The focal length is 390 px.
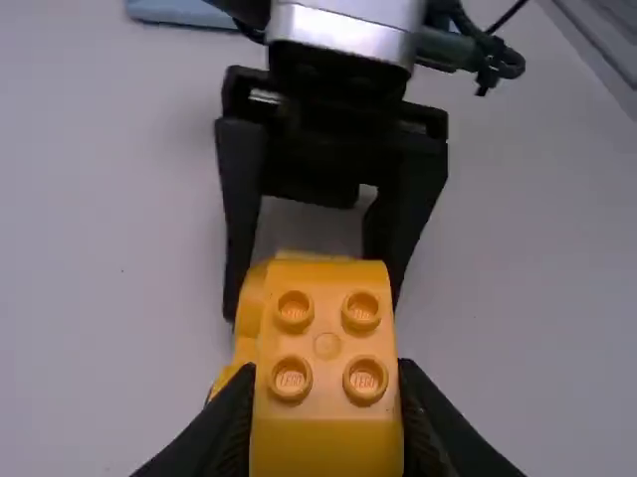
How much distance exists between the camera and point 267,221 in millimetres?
227

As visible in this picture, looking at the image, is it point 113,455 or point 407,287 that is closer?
point 113,455

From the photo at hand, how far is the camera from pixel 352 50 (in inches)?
4.32

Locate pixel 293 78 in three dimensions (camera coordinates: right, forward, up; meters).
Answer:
(-0.013, 0.150, 0.064)

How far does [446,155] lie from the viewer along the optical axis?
165 mm

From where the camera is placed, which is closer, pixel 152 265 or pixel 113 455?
pixel 113 455

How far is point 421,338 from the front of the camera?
18.3 centimetres

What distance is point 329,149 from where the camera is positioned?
16.7cm

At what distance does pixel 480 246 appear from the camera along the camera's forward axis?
0.745 feet

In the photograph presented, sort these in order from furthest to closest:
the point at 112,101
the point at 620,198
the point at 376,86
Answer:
1. the point at 112,101
2. the point at 620,198
3. the point at 376,86

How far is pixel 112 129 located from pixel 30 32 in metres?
0.202

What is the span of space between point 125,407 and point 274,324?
101 mm

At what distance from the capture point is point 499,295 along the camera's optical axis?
0.204 metres

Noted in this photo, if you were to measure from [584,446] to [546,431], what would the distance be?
1.5cm

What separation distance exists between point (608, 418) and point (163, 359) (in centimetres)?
19.2

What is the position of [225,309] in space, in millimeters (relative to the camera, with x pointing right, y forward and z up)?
(-43, 164, -28)

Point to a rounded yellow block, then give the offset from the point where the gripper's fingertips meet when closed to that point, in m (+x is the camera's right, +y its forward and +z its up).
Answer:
(327, 343), offset (0.000, -0.005, 0.011)

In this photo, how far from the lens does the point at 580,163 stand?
0.970 ft
